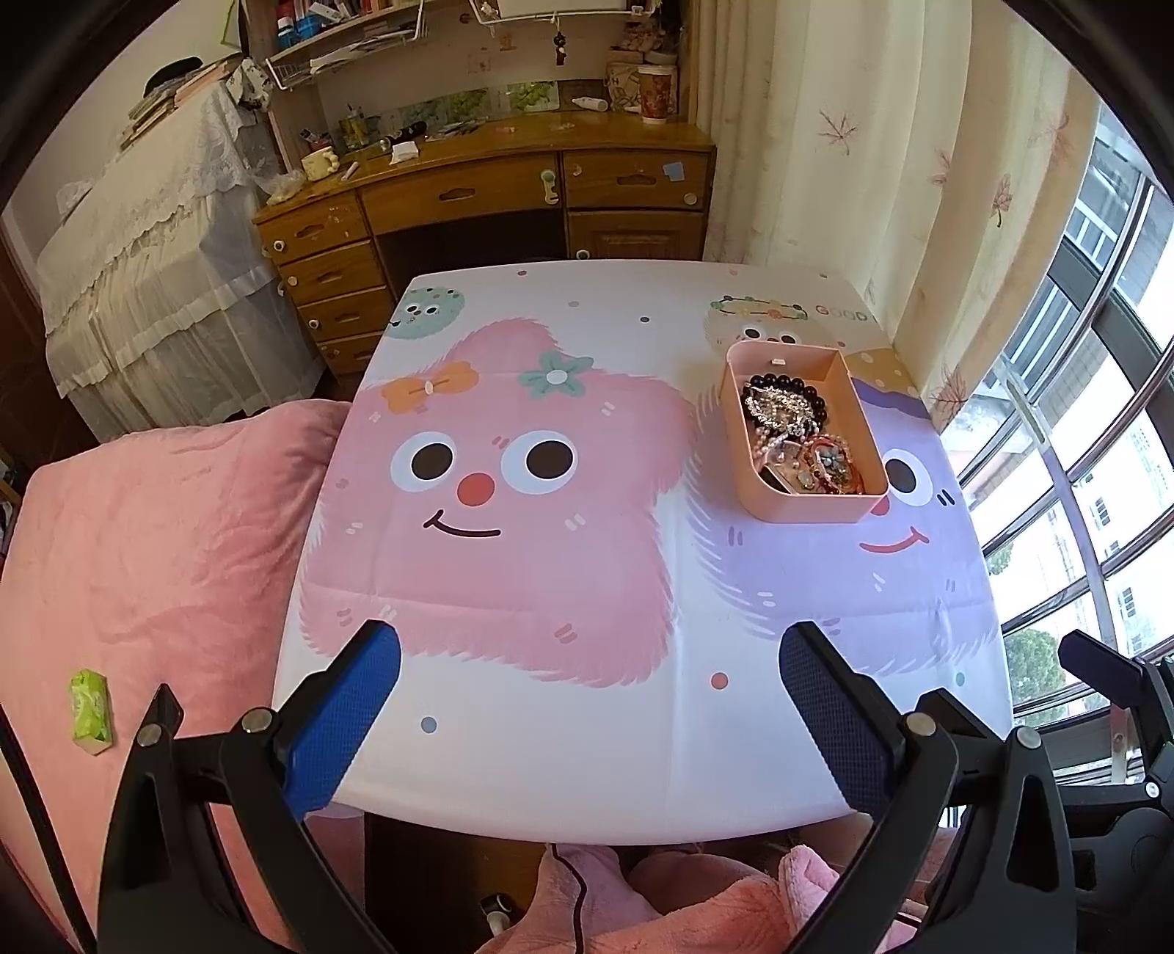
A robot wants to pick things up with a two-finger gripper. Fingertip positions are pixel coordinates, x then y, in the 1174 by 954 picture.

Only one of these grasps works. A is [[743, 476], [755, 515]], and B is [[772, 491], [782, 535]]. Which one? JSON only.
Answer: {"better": "B", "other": "finger_hits_object"}

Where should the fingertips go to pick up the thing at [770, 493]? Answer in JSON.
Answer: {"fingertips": [[715, 491], [765, 458]]}

